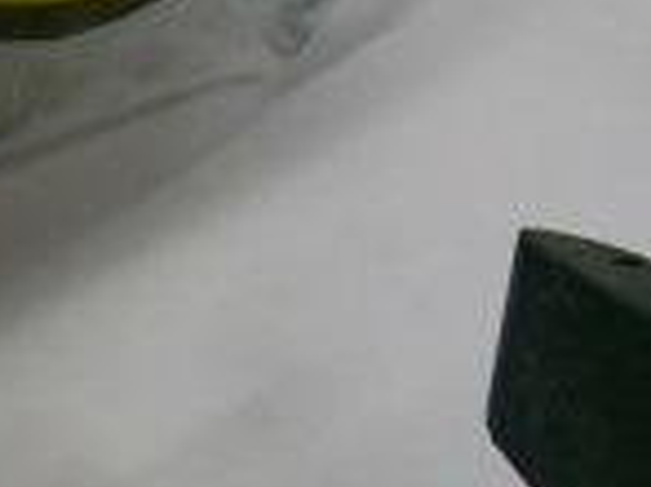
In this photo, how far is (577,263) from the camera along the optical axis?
0.335 feet

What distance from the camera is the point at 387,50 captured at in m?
0.215

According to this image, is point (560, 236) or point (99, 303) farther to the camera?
point (99, 303)

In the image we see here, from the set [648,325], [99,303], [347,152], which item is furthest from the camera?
[347,152]

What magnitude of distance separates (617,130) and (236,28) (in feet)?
0.274

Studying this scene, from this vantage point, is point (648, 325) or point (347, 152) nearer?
point (648, 325)

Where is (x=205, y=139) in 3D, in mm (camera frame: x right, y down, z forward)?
(-23, -20, 185)

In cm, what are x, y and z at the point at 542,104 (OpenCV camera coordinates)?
(4.3, -2.8, 21.7)

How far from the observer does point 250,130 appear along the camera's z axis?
0.623ft

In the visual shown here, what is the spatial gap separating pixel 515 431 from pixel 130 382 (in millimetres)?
66

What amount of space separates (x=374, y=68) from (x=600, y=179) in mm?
49

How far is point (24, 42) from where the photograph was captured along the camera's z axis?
0.462 feet

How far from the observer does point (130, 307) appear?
0.519 ft

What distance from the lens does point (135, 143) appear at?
180 millimetres

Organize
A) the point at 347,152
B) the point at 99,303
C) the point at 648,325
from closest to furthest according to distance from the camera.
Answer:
the point at 648,325 → the point at 99,303 → the point at 347,152

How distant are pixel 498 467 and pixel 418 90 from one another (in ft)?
0.275

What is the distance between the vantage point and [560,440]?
0.331 ft

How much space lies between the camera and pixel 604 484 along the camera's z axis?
0.095 m

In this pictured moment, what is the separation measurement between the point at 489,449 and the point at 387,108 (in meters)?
0.075

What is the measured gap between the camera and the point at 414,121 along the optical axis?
204mm

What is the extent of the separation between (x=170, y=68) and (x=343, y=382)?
66 millimetres

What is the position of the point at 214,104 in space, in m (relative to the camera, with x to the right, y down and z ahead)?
(-0.022, -0.027, 0.191)

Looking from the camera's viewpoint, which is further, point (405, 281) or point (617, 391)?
point (405, 281)
